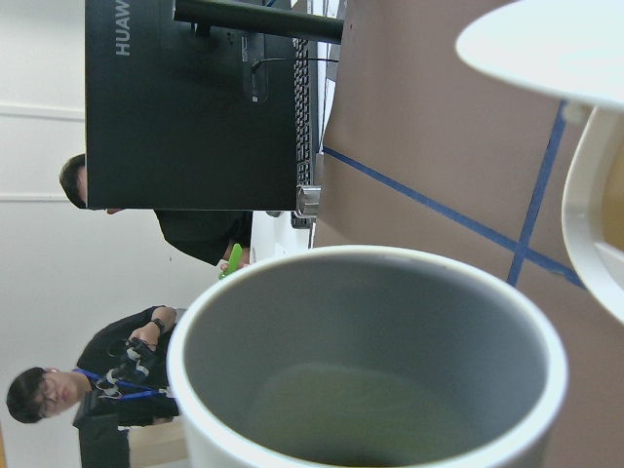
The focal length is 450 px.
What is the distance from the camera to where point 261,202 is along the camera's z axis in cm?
74.0

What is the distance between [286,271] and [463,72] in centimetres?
38.5

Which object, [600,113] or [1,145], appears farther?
[1,145]

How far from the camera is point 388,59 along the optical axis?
556 mm

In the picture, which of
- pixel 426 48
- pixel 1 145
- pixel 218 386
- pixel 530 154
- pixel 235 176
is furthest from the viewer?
pixel 1 145

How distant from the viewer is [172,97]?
2.213 ft

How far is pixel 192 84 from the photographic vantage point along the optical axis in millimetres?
687

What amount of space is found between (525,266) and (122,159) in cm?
54.0

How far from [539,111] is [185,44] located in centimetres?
52.9

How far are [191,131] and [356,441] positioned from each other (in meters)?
0.628

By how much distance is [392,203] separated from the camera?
0.555 m

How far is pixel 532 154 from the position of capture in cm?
36.8

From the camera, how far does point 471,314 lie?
121 mm

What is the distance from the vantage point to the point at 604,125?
0.590 feet

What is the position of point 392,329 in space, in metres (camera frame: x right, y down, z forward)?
(0.023, 0.028, 0.129)

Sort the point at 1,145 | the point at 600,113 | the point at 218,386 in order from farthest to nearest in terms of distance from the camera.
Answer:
the point at 1,145 > the point at 600,113 > the point at 218,386

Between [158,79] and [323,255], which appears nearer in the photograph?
[323,255]

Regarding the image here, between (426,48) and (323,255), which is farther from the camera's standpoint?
(426,48)

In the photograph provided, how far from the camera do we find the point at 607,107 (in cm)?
17.9

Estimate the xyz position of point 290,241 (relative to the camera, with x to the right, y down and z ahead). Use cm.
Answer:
(-6.0, 2.3, 116.3)

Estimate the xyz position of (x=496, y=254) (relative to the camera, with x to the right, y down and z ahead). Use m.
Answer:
(0.165, 0.020, 0.404)

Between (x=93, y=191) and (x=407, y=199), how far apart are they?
0.429m

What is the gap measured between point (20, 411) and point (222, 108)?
1.699 metres
